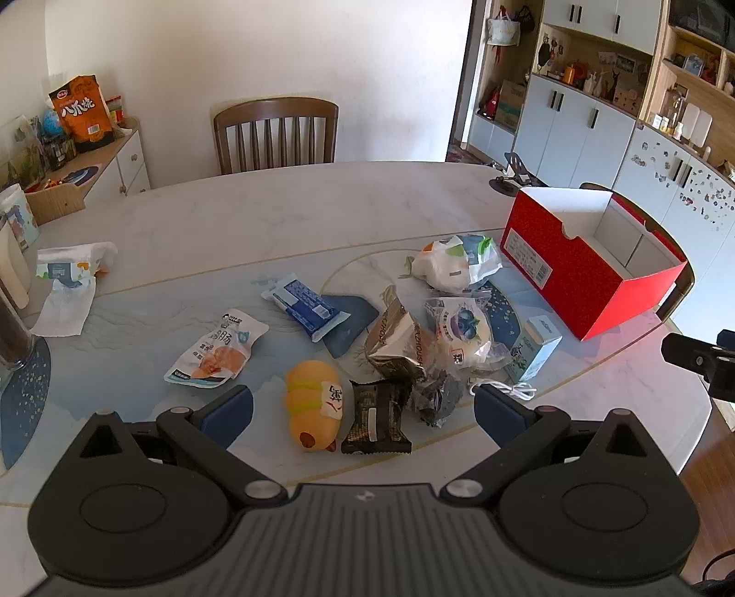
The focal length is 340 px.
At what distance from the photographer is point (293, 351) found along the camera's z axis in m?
0.35

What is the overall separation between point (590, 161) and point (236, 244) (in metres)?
2.34

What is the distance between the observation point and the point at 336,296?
414mm

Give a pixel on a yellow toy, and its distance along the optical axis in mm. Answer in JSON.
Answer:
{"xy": [313, 411], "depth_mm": 256}

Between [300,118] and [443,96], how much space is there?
628mm

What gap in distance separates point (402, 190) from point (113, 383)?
0.57 m

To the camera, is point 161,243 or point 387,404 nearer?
point 387,404

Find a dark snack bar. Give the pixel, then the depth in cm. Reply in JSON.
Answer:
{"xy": [378, 417], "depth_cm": 27.1}

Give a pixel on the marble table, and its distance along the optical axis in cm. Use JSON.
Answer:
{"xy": [276, 216], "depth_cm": 53.1}

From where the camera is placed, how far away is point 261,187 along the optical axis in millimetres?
598

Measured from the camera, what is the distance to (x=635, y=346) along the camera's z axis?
39.3 cm

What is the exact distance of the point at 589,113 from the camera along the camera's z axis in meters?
1.67

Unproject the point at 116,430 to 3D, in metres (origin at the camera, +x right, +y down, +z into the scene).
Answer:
(-0.067, 0.033, 0.070)

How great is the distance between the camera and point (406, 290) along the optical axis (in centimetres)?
43.1

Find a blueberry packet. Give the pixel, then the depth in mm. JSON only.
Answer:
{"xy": [462, 328], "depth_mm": 339}

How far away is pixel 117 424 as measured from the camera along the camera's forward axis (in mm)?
74

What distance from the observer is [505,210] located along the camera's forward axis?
62.0 centimetres

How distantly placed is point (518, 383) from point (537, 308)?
0.15m

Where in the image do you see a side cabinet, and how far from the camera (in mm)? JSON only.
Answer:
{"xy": [110, 183], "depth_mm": 689}

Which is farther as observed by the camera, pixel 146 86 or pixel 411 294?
pixel 146 86

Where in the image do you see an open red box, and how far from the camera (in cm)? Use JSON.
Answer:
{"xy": [593, 271], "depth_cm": 35.8}

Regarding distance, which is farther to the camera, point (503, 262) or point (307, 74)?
point (307, 74)

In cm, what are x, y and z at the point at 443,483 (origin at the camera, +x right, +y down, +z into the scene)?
(6.7, 15.2, 26.4)
